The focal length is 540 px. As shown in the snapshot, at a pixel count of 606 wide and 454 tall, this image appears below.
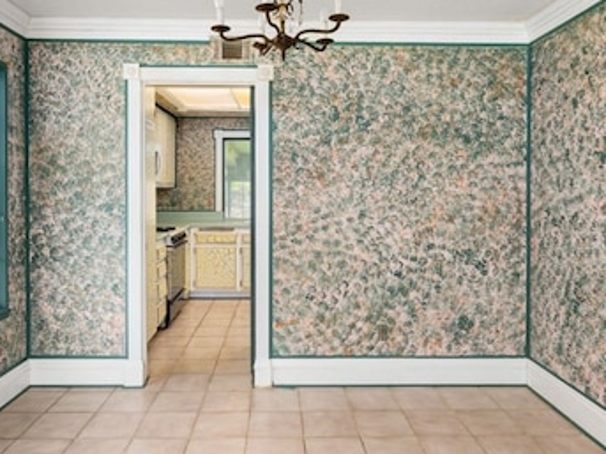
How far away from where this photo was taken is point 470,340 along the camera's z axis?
158 inches

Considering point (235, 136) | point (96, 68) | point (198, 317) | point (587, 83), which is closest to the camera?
point (587, 83)

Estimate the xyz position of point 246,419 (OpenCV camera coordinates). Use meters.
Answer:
(-0.36, 1.20, 3.44)

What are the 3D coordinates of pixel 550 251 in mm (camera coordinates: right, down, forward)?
(1645, 158, 3653)

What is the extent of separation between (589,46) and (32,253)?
392 cm

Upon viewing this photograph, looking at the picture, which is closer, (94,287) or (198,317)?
(94,287)

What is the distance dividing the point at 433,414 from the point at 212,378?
164cm

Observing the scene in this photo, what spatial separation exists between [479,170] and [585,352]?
1.37 meters

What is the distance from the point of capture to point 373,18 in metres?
3.68

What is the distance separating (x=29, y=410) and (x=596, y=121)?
155 inches

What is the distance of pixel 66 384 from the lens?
12.9 feet

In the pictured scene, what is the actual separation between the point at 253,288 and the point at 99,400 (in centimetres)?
129

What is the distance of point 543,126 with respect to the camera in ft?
12.2

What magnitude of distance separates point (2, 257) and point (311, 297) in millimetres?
2144

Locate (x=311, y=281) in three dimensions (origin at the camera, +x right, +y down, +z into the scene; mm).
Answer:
(59, 393, 3948)

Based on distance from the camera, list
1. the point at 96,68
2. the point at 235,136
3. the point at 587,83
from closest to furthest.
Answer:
the point at 587,83 < the point at 96,68 < the point at 235,136

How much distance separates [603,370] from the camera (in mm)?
3126

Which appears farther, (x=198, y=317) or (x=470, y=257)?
(x=198, y=317)

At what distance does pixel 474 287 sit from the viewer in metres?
3.98

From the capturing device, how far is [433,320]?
157 inches

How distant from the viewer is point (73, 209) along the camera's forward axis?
384 cm

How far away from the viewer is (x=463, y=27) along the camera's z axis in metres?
3.82

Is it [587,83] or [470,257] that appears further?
[470,257]
